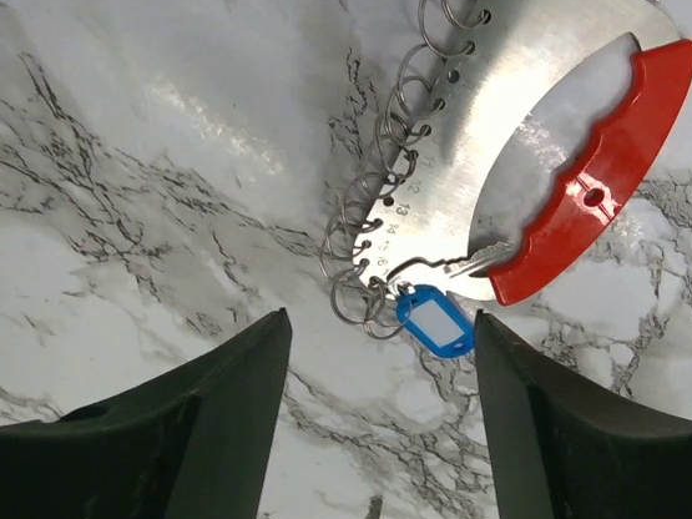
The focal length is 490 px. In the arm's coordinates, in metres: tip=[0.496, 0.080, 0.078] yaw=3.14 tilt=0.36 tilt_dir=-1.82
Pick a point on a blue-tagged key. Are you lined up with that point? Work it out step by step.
Blue-tagged key: at (437, 321)
Spot straight below the gripper: (374, 242)
Error right in the picture ~ 0.026 m
Error up in the picture ~ -0.039 m
Picture right, in the arm's axes = (cos(yaw), sin(yaw)) = (cos(3.14), sin(3.14)) = (-1.000, 0.002)
Picture up, in the arm's axes = (-sin(yaw), cos(yaw)) = (-0.002, -1.000)
Move = error right * picture right + error up * picture up = 0.026 * (-1.000, 0.002) + (-0.039) * (-0.002, -1.000) = (-0.026, 0.039) m
New position = tip + move = (0.496, 0.080) + (-0.026, 0.039) = (0.470, 0.119) m
Length of the move = sqrt((-0.026)**2 + 0.039**2) = 0.047 m
Lined up (within 0.02 m)? 0.047 >= 0.02, so no
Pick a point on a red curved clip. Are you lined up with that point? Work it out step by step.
Red curved clip: at (625, 144)
Spot straight below the gripper: (374, 242)
Error right in the picture ~ 0.092 m
Error up in the picture ~ 0.039 m
Picture right, in the arm's axes = (cos(yaw), sin(yaw)) = (cos(3.14), sin(3.14)) = (-1.000, 0.002)
Picture up, in the arm's axes = (-sin(yaw), cos(yaw)) = (-0.002, -1.000)
Move = error right * picture right + error up * picture up = 0.092 * (-1.000, 0.002) + 0.039 * (-0.002, -1.000) = (-0.092, -0.039) m
New position = tip + move = (0.496, 0.080) + (-0.092, -0.039) = (0.404, 0.041) m
Length of the move = sqrt((-0.092)**2 + (-0.039)**2) = 0.100 m
Lined up (within 0.02 m)? 0.100 >= 0.02, so no
